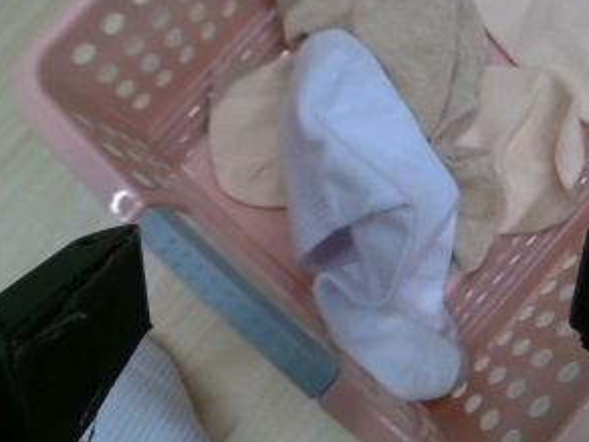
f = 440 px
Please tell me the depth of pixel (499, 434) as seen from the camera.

14.8 centimetres

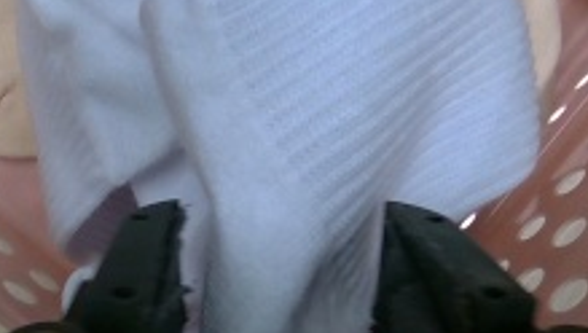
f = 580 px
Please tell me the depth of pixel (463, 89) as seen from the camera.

10.4 centimetres

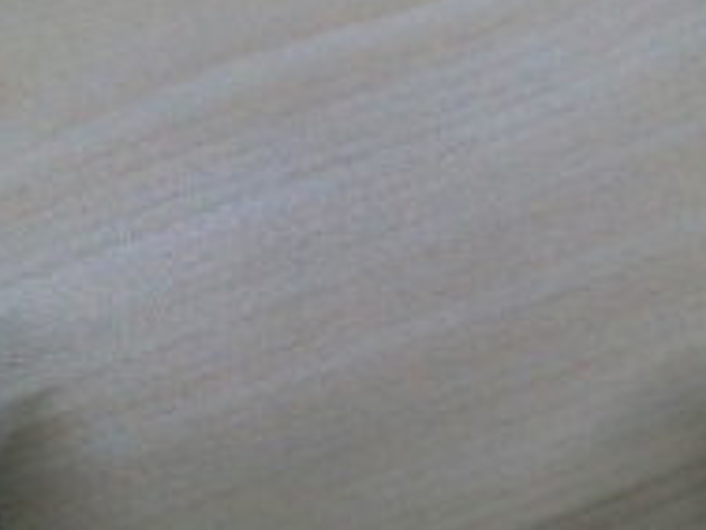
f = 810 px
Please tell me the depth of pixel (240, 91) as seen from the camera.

11.3 centimetres

